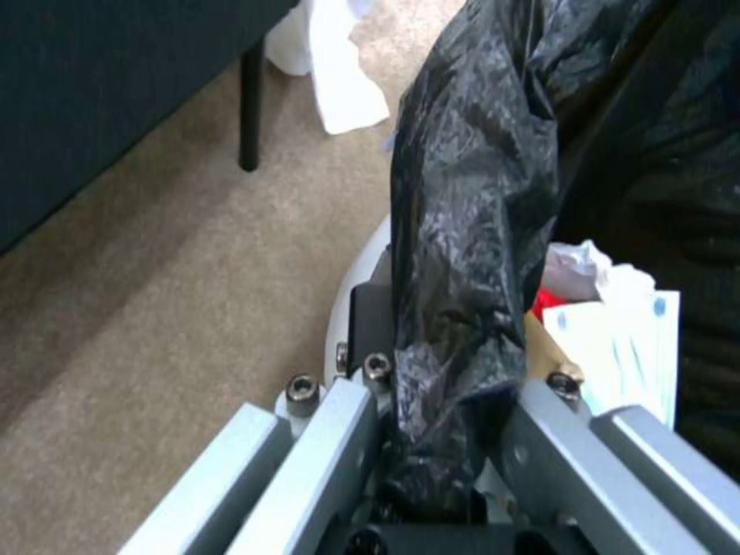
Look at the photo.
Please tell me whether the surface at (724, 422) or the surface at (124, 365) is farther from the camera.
surface at (124, 365)
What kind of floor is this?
The floor is covered with beige-brown carpet.
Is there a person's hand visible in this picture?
No, there isn't.
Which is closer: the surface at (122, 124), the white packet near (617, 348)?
white packet near (617, 348)
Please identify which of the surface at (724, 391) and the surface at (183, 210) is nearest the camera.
surface at (724, 391)
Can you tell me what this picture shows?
A metal gripper holds part of a black plastic bag above a carpeted floor, with white and colorful bits of litter showing beside the bag.
